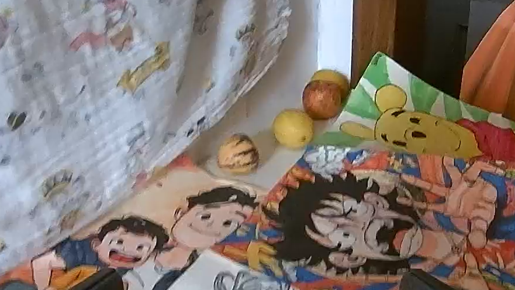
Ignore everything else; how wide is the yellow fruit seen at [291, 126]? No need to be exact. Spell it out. fifty-six millimetres
